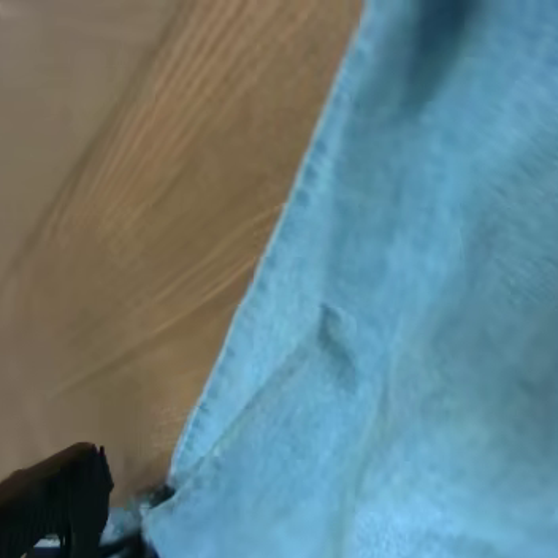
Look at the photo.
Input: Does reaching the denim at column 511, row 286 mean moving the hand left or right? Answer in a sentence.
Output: Pretty sure it's right.
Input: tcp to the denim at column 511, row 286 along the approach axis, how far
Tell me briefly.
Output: 110 mm or so.
